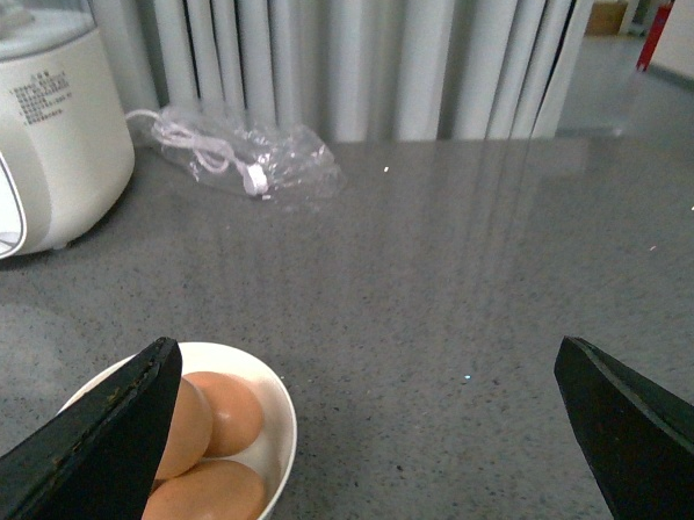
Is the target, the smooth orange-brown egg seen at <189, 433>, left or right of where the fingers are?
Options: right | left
left
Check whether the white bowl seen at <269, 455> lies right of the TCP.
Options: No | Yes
No
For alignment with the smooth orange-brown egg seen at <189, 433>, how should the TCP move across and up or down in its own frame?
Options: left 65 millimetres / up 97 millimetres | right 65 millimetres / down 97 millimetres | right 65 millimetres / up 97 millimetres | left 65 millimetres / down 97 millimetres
left 65 millimetres / down 97 millimetres
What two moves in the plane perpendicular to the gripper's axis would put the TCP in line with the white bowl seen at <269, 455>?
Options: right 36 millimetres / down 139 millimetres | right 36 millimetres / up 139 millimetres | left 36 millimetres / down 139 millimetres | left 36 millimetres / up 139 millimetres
left 36 millimetres / down 139 millimetres
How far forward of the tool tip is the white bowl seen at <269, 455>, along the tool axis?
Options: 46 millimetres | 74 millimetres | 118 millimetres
74 millimetres
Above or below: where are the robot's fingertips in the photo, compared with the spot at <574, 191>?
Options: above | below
below
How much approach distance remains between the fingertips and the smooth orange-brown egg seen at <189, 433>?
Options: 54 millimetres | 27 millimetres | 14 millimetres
54 millimetres
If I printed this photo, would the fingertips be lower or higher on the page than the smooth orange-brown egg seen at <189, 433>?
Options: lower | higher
higher
